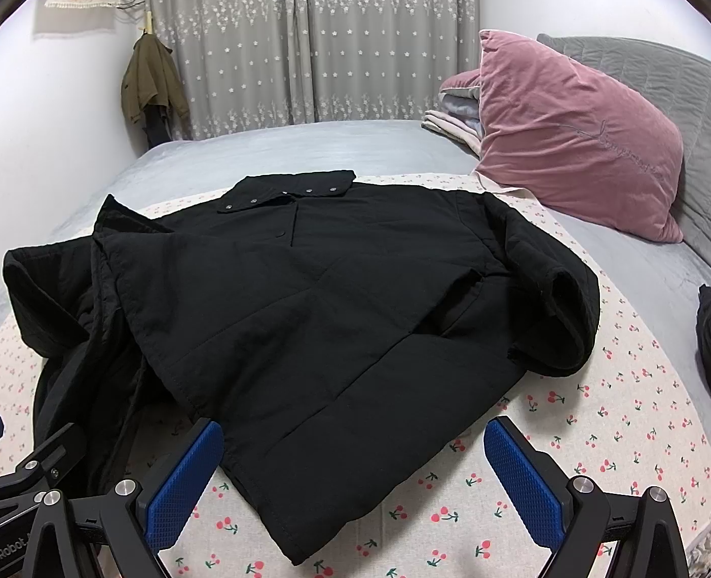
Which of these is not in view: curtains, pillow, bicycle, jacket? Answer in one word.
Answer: Bicycle
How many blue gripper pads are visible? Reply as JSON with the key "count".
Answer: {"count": 2}
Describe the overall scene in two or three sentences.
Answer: A dark garment with a snapped collar is spread out on a pale cloth printed with small red cherries, on top of a bed. Behind it are patterned curtains, a hanging jacket and a large cushion beside some folded fabric. Two gripper fingers with textured pads reach in from the bottom of the view.
The pink velvet pillow located at (x=577, y=141) is it farther from camera than the grey bed located at (x=303, y=145)?
Answer: no
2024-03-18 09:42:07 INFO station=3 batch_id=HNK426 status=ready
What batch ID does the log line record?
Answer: The batch ID is HNK426.
What's the distance between the pink velvet pillow located at (x=577, y=141) and the point at (x=273, y=85)? [meters] Just the number.
Answer: 2.249
